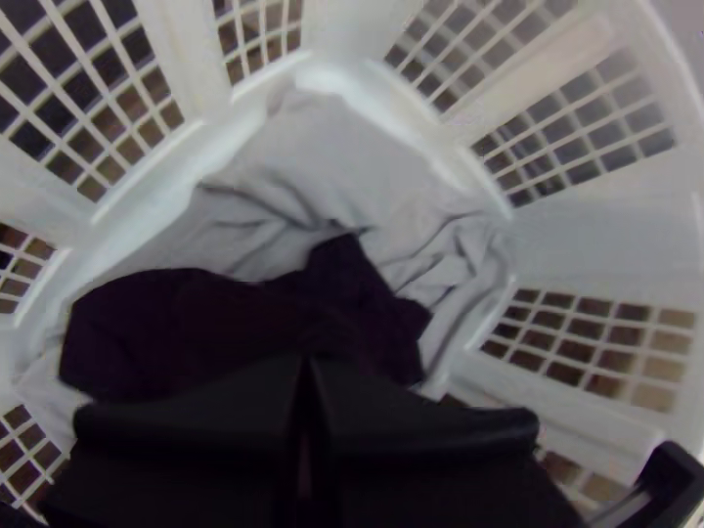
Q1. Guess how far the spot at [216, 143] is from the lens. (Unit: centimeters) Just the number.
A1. 25.0

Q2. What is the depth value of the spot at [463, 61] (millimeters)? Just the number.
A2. 237

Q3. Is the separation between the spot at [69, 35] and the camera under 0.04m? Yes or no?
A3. No.

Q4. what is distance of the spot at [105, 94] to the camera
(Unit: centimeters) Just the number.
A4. 13.7

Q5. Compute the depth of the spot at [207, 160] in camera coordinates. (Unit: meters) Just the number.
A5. 0.246

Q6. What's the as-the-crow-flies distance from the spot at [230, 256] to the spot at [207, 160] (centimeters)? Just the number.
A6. 8.4

